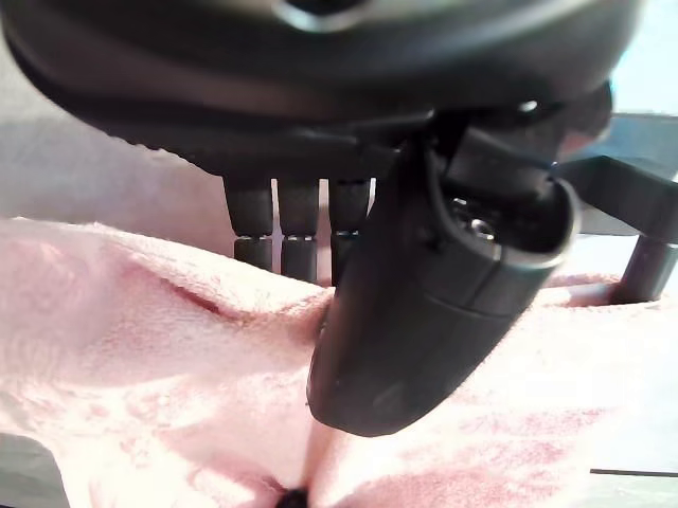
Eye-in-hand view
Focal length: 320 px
camera range to the spot at pixel (641,230) (cm)	11.5
estimated depth of the spot at pixel (139,467) (cm)	17.6
the spot at pixel (617,236) compared to the spot at pixel (374,212), nearer	spot at pixel (374,212)
camera depth of the spot at pixel (628,57) (cm)	13.0
the spot at pixel (86,469) z-depth (cm)	18.4
depth to the spot at pixel (275,120) (cm)	5.1
distance from the spot at pixel (628,57) to the spot at pixel (617,236) (cm)	7.4
